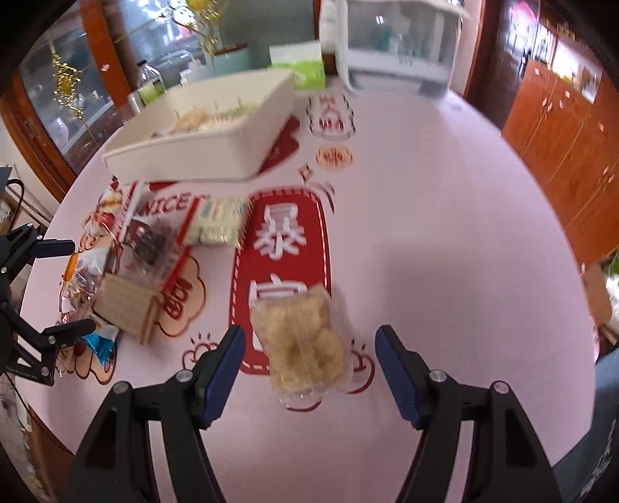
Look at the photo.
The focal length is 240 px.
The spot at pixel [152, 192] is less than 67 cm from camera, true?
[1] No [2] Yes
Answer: 2
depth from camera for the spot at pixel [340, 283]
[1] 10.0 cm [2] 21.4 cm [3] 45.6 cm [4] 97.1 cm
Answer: 2
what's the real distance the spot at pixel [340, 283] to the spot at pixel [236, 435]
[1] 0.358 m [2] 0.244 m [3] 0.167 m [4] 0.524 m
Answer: 3
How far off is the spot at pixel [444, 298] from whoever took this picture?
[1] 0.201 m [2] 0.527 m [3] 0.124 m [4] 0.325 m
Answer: 1
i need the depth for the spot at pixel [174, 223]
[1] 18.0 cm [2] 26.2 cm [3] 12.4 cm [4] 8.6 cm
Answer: 2
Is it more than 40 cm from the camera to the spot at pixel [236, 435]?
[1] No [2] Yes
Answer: 1
